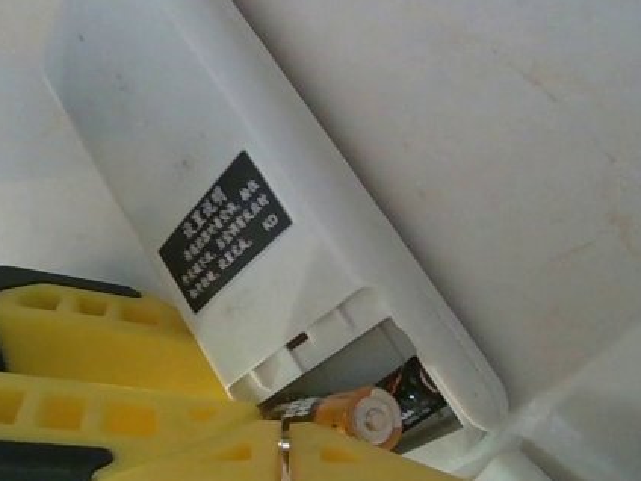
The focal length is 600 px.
what move, relative to the hand itself, reaches the label seen at 239,218
[centimetres] No need to be exact.

left: 1 cm, up: 2 cm and forward: 4 cm

